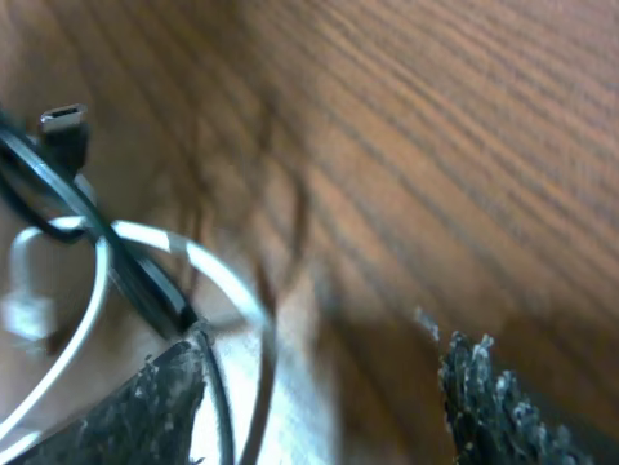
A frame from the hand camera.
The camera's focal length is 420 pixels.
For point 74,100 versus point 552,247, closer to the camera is point 552,247.
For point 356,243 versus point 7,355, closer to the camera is point 356,243.
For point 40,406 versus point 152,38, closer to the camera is point 40,406.
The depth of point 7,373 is 6.2 inches.
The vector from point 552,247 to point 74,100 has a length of 7.6 inches.
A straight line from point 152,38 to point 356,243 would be 5.0 inches long.
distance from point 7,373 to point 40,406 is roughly 0.8 inches
